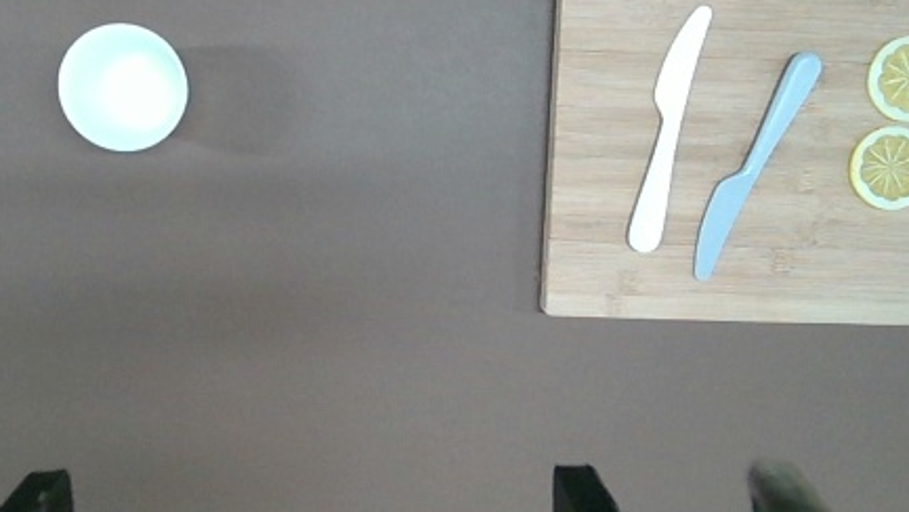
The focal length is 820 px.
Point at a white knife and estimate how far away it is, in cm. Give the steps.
Position in the image: (681, 64)
Endpoints: (638, 251), (692, 11)
Span in pixels = sqrt((692 - 638)**2 + (251 - 11)**2) = 246 px
Real span ~ 17.0 cm
Depth = focal length * real span / span in pixels = 820 * 17.0 / 246 = 56.7 cm
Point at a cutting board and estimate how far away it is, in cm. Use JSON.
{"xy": [811, 254], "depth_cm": 57.7}
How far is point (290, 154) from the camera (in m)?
0.573
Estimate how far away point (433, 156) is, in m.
0.575
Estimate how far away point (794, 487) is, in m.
0.125
